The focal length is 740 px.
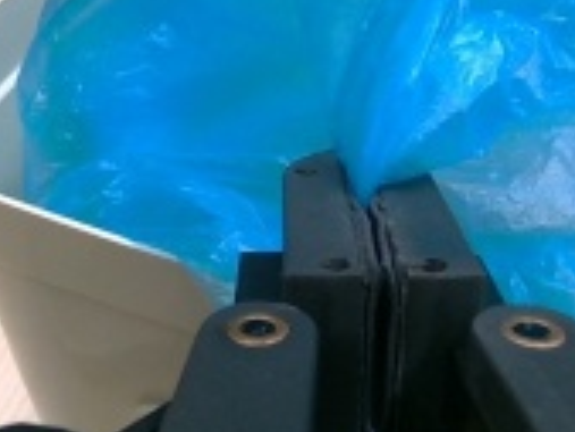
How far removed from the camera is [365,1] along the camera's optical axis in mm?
105

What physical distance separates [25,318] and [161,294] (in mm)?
57

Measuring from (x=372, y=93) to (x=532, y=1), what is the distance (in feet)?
0.106

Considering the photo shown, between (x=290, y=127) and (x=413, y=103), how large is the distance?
23mm

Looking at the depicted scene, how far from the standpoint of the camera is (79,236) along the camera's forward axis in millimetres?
119

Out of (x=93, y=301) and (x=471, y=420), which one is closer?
(x=471, y=420)

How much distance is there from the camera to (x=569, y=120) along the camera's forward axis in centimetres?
11.0

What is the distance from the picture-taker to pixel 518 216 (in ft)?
0.345

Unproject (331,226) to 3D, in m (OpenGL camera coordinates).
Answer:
(0.005, -0.001, -0.086)

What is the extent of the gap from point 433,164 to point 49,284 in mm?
78

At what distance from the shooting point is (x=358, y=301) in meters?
0.078

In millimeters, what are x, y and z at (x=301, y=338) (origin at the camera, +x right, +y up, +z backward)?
(1, -11, -70)

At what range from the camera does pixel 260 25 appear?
11.5cm

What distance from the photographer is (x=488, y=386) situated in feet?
0.219

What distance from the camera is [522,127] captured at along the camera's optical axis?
0.107 metres

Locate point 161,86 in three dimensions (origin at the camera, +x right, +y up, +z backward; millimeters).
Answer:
(-21, 22, -123)

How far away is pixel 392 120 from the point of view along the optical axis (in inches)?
3.87

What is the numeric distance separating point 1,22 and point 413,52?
0.122 m

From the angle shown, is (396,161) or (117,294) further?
(117,294)

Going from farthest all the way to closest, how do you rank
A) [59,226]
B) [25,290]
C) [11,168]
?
[11,168]
[25,290]
[59,226]

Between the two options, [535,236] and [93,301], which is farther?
[93,301]

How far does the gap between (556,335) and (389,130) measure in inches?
1.49

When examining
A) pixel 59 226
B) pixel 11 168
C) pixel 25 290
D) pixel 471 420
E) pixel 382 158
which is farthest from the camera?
pixel 11 168
